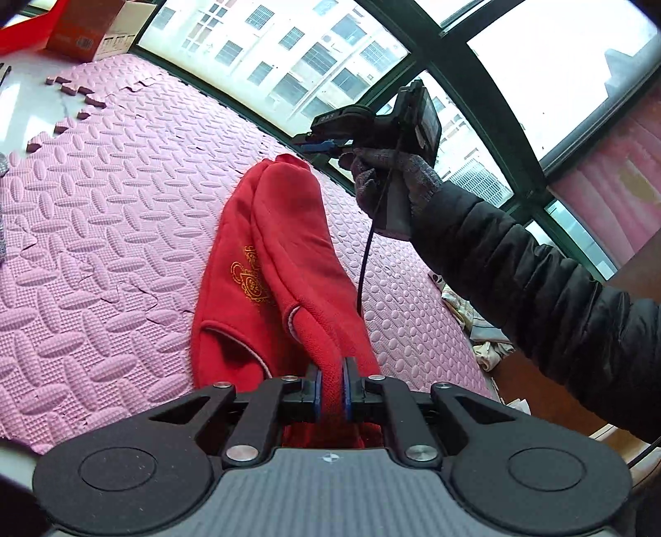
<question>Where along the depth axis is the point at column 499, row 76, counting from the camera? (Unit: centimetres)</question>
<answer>about 56.4 cm</answer>
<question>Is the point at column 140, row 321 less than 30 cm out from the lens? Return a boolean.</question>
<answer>true</answer>
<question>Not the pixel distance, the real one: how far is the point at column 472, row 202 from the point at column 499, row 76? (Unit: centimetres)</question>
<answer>about 58.4 cm</answer>
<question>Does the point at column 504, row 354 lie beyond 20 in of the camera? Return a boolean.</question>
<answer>true</answer>
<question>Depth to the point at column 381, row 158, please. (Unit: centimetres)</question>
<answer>about 31.8 cm</answer>
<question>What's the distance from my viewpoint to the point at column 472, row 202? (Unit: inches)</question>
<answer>about 12.6 in</answer>
